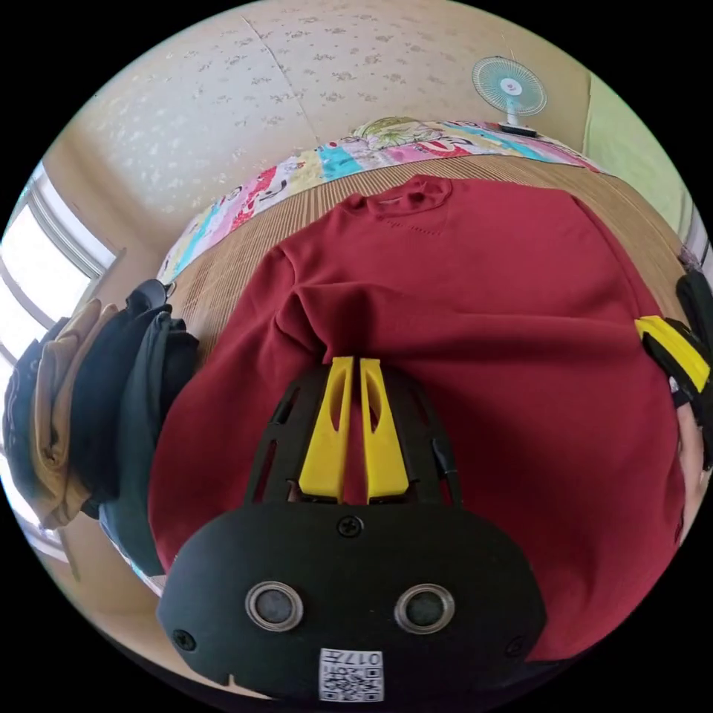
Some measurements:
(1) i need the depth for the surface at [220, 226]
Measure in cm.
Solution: Roughly 68.0 centimetres.
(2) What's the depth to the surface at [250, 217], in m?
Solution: About 0.552 metres from the camera.
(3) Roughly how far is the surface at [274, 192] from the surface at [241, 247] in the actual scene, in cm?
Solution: I'd say 39.3 centimetres.
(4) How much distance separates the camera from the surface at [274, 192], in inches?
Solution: Its depth is about 24.1 inches.
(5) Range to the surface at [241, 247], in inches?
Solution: 17.9 inches.
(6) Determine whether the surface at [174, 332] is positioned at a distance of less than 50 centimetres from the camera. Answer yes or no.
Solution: yes
